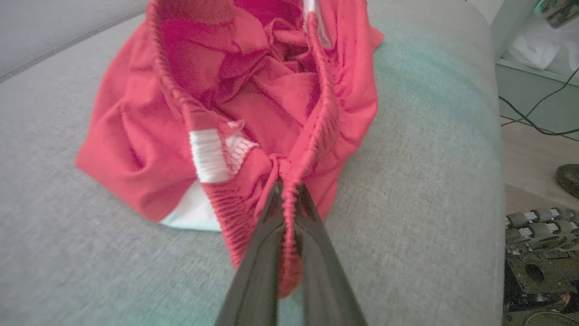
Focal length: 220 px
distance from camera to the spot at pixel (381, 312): 9.6 cm
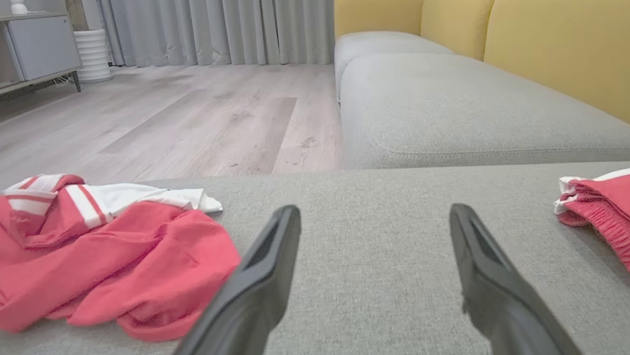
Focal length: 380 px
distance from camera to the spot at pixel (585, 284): 22.8 cm
